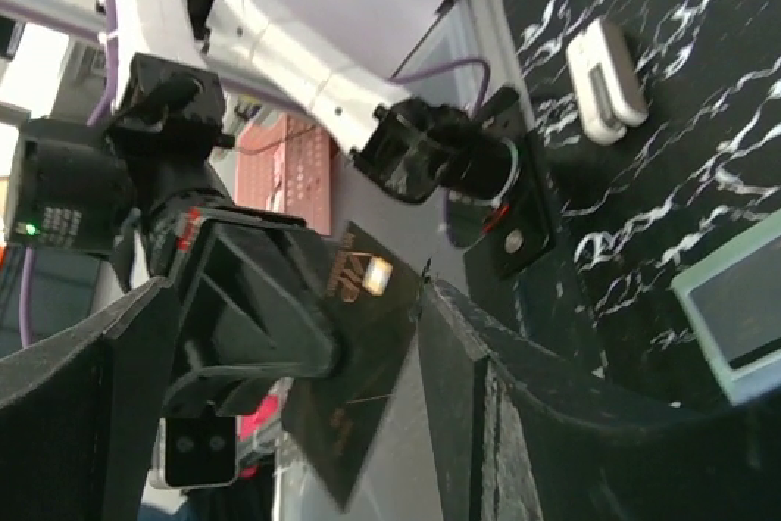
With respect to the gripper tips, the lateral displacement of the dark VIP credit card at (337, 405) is 11 mm to the right.
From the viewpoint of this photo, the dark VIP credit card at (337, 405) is 212 mm away.
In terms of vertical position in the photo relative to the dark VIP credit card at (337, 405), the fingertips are further up.
